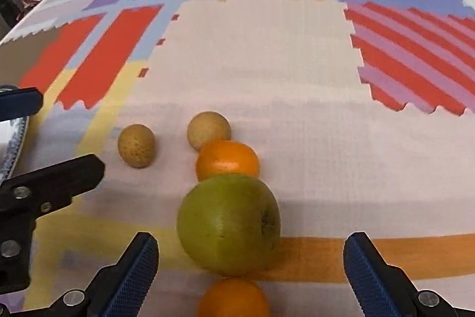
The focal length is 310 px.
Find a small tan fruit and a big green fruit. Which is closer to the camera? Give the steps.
Small tan fruit: pixel (137, 140), depth ≈ 18.1 cm
Big green fruit: pixel (228, 219), depth ≈ 12.0 cm
Compare the depths: 12.0 < 18.1
Answer: big green fruit
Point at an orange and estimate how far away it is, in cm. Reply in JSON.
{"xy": [234, 313], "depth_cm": 11.3}
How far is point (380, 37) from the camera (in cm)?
26.3
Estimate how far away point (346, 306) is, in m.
0.14
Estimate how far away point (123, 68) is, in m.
0.26
